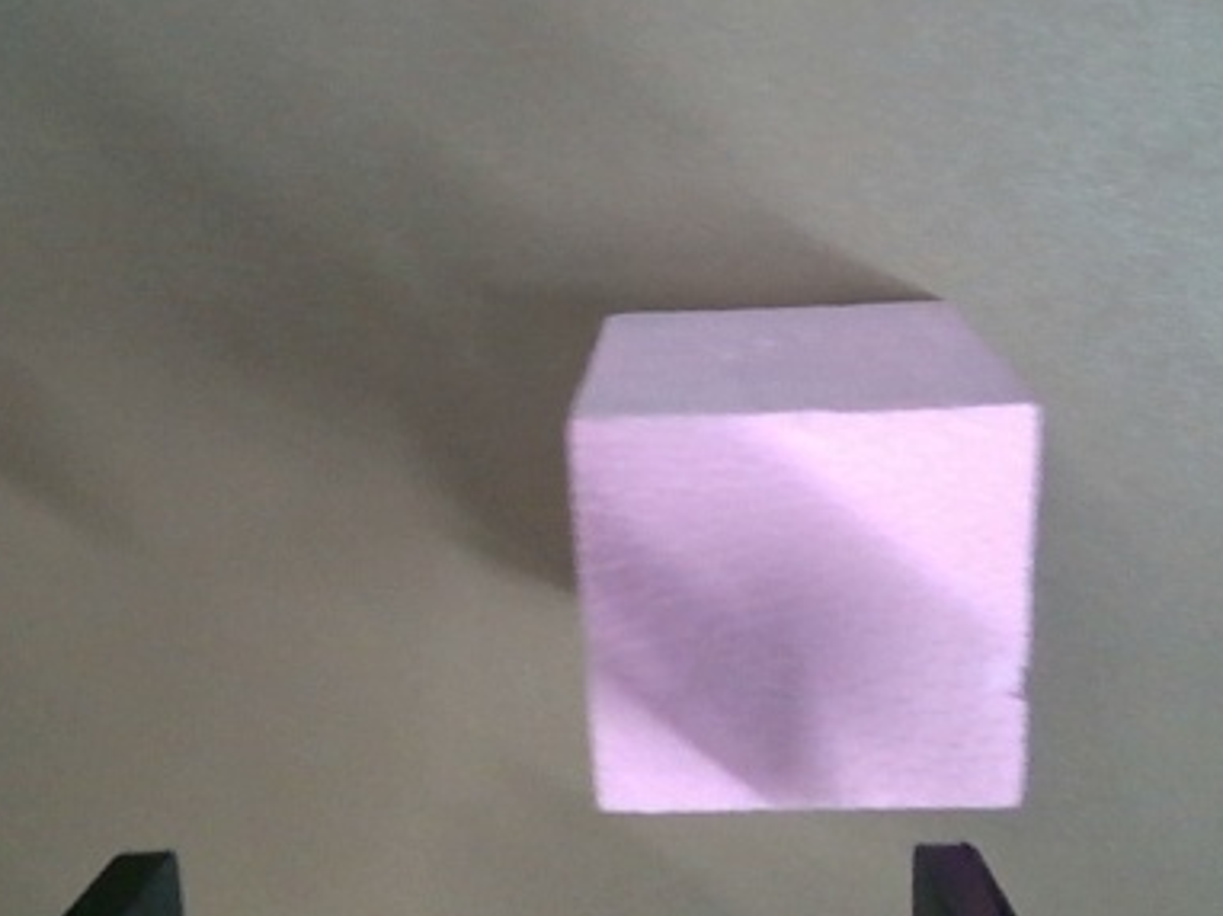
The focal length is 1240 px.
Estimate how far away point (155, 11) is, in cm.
20.7
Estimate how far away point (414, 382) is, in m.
0.223
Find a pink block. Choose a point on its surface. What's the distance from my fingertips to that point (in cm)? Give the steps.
Where the fingertips would meet: pixel (550, 863), depth ≈ 16.4 cm
Pink block: pixel (805, 485), depth ≈ 15.7 cm
Forward = object depth − fingertip depth = 15.7 − 16.4 = -0.7 cm
Right of the fingertips ≈ 3.3 cm
Down from the fingertips ≈ -5.0 cm
Distance = √(forward² + right² + down²) = √((-0.7)² + 3.3² + (-5.0)²) = 6.0 cm
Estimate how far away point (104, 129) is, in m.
0.214
